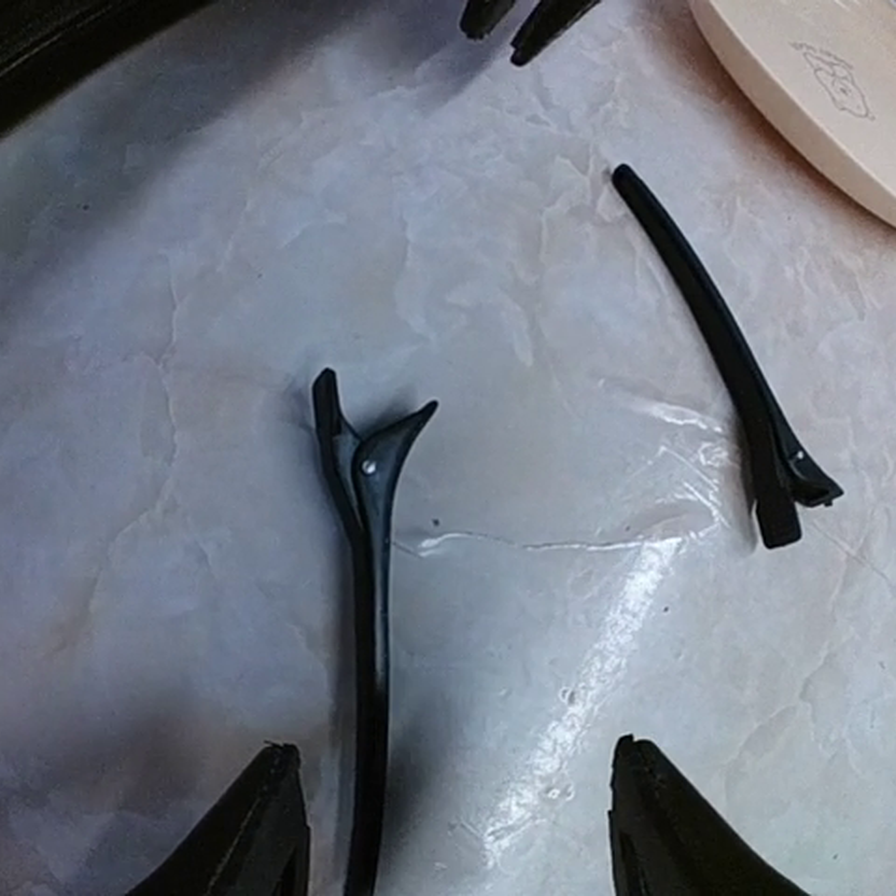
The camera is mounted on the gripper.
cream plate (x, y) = (859, 105)
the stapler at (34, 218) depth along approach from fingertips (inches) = Not in the image
